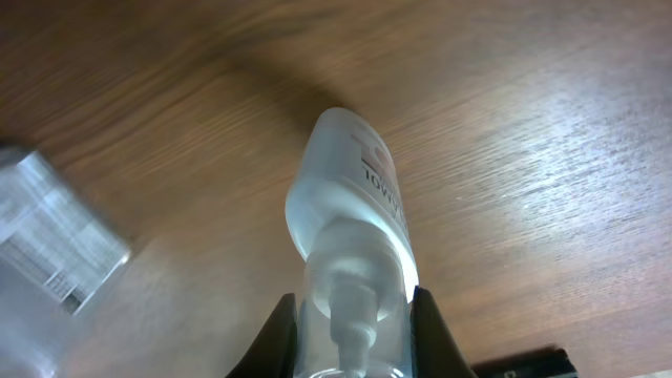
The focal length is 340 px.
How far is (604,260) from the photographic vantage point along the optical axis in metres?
0.24

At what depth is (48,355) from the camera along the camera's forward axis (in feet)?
0.59

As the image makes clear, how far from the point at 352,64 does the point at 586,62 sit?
0.13 m

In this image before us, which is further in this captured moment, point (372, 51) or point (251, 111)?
point (251, 111)

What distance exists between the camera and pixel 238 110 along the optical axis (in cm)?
20.7

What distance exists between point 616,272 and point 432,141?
179 millimetres

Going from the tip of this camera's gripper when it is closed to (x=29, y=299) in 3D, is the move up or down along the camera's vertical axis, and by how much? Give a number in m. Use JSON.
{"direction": "down", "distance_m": 0.027}

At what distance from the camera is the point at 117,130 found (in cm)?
21.9

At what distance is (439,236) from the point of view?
0.24 meters

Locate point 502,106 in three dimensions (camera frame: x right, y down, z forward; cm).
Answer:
(9.8, -4.7, 19.6)

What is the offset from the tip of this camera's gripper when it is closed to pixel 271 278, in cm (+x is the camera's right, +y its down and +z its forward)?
(-4.9, 3.8, 17.9)

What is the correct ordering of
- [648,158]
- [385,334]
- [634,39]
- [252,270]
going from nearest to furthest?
[385,334] < [634,39] < [648,158] < [252,270]

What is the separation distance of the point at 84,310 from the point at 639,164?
357 millimetres

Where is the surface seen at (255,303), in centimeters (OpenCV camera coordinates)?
(-6.6, 9.9, 28.9)

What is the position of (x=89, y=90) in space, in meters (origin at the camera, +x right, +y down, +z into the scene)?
(-0.149, -0.060, 0.207)

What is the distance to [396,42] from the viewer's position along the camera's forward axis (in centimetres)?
18.3

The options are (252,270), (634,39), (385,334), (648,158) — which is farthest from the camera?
(252,270)

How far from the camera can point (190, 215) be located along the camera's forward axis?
0.25 meters

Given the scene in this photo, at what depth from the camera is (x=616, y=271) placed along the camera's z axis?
249mm

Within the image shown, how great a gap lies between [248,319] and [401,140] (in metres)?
0.21

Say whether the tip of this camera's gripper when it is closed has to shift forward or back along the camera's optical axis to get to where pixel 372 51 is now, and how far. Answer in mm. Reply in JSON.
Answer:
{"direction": "forward", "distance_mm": 91}

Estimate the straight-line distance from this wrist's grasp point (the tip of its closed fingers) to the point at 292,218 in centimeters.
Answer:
3.0

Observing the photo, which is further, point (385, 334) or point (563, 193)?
point (563, 193)

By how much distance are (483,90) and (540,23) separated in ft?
0.13

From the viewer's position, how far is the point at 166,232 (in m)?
0.26

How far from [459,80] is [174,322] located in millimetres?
307
